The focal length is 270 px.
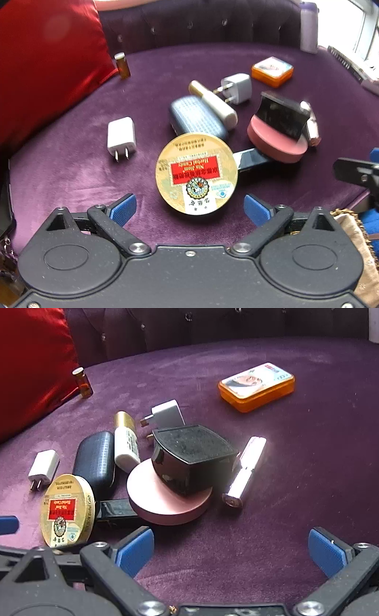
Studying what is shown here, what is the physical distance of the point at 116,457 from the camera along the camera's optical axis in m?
0.26

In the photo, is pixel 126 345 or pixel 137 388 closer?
pixel 137 388

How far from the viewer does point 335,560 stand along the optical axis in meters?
0.09

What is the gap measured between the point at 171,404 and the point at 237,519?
0.464ft

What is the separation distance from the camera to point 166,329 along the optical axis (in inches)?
20.35

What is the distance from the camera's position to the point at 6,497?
31.2cm

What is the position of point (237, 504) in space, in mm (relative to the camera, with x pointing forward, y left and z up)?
(217, -38, -34)

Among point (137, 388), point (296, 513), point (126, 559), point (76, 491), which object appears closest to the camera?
point (126, 559)

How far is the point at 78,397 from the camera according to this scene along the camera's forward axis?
451 millimetres

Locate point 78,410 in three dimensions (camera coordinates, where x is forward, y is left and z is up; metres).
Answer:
(0.413, 0.182, 0.082)

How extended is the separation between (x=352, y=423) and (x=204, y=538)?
20.1cm

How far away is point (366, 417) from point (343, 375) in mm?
98

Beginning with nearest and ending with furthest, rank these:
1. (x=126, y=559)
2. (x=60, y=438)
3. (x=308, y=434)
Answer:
(x=126, y=559) → (x=308, y=434) → (x=60, y=438)

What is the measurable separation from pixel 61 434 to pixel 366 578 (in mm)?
402

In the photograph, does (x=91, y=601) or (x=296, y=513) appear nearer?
(x=91, y=601)

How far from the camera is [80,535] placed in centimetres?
21.7

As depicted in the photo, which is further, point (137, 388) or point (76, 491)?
point (137, 388)

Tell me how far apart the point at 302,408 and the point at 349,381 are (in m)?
0.10

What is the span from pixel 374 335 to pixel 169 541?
1.636 ft

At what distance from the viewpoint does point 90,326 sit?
0.53 meters

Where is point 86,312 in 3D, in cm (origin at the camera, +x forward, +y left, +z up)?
(50.9, 24.0, 32.5)

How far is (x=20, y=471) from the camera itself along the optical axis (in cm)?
34.2

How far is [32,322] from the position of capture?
370 millimetres
